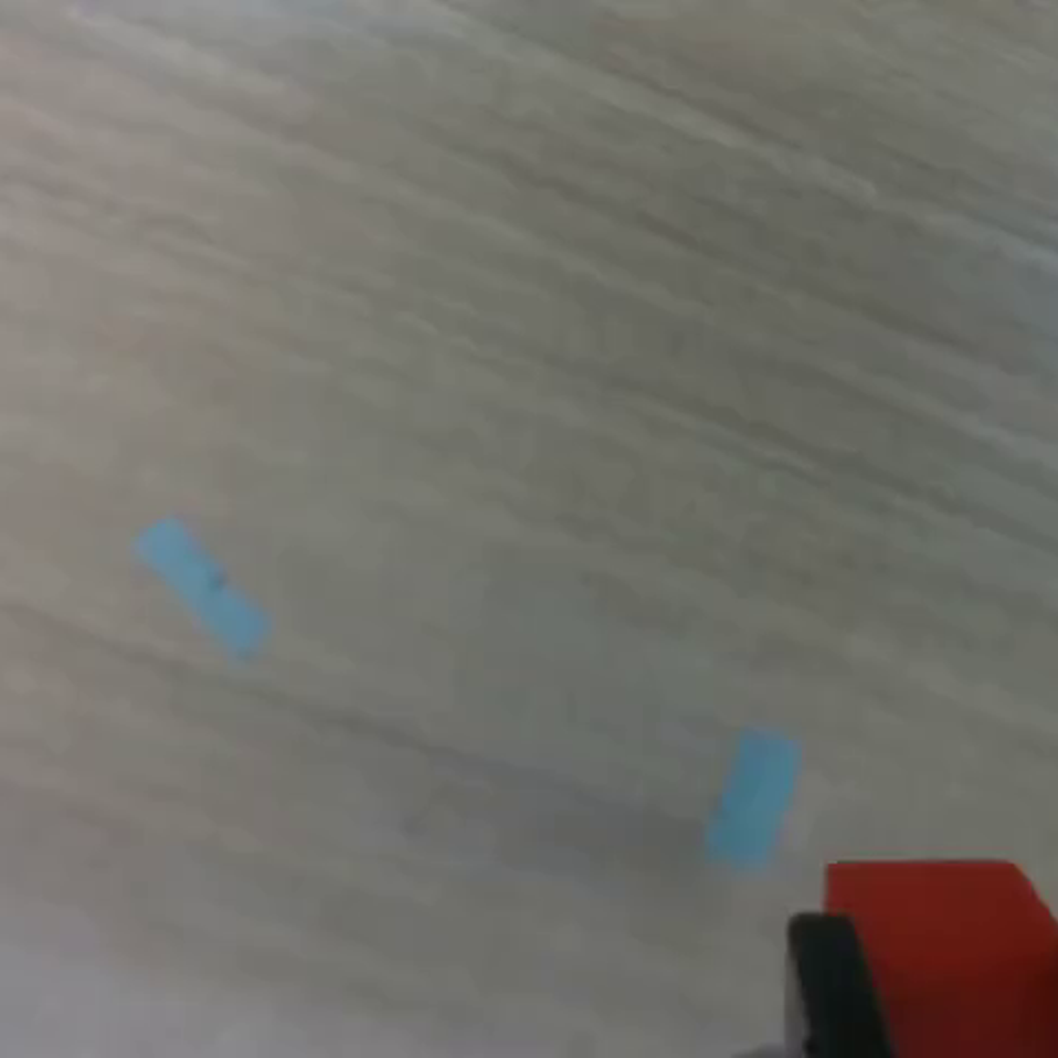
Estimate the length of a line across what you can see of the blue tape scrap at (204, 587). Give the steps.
Real span ≈ 2.4 cm
Edge pixels: (149, 529), (261, 646)
Apparent span = √((261 − 149)² + (646 − 529)²) = 162 px
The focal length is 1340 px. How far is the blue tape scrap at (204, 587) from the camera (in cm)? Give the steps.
Depth = focal length × real span / apparent span = 1340 × 2.4 / 162 = 19.9 cm
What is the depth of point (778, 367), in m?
0.202
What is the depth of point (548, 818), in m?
0.221
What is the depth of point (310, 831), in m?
0.220
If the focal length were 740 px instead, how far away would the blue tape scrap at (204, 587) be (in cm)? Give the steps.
Depth = focal length × real span / apparent span = 740 × 2.4 / 162 = 11.0 cm
